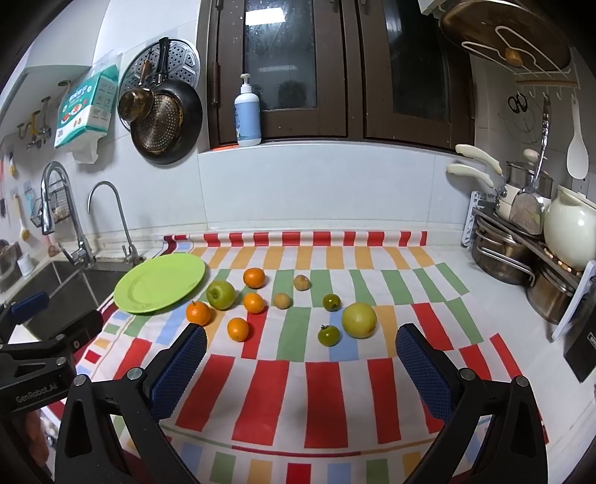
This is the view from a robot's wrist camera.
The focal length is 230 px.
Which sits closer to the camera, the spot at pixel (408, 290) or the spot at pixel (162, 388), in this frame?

The spot at pixel (162, 388).

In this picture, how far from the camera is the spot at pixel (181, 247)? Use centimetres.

58.2 centimeters.

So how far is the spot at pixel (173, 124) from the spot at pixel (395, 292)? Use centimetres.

59.8 centimeters.

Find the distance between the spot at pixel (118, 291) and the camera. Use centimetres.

37.0 centimeters.

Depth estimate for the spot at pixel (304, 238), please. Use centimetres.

55.8 centimeters.

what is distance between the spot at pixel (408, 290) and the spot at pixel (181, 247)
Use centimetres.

57.5 centimeters.

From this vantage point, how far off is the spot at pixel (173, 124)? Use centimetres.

40.8 centimeters.

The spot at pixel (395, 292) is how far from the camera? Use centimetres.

39.2 centimeters.

